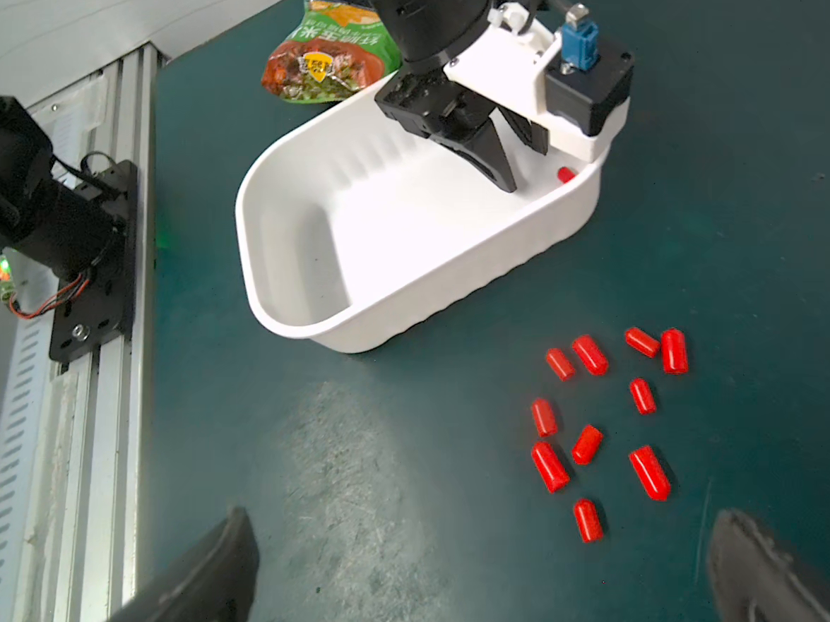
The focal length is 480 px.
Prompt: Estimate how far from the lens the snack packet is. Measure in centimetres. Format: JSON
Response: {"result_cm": 43.3}

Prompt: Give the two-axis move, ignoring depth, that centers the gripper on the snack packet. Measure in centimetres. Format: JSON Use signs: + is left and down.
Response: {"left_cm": 12.7, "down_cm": -6.3}

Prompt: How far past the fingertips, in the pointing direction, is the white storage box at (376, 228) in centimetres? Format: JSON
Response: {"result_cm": 30.3}

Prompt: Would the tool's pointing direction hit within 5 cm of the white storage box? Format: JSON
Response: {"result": false}

